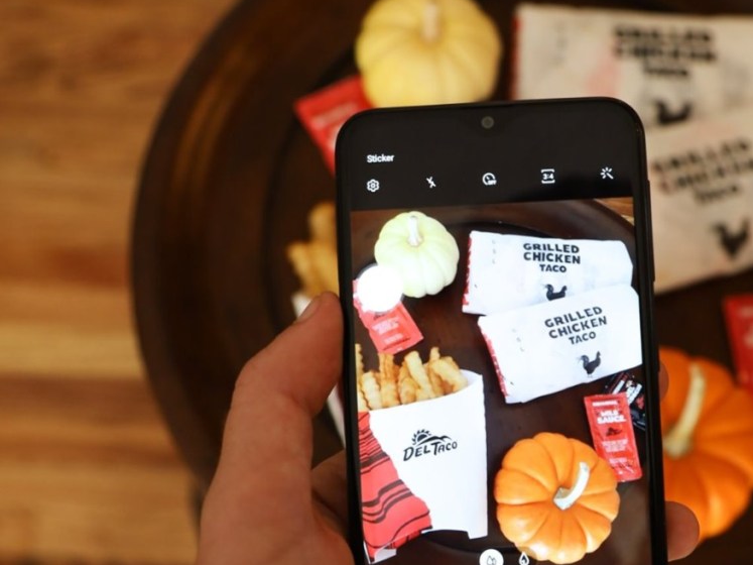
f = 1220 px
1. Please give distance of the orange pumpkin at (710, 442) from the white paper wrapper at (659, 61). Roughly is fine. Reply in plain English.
In the real scene, the orange pumpkin at (710, 442) and the white paper wrapper at (659, 61) are separated by 22 cm, point to point.
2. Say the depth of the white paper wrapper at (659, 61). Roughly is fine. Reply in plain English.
The estimated depth of the white paper wrapper at (659, 61) from the camera is 69 cm.
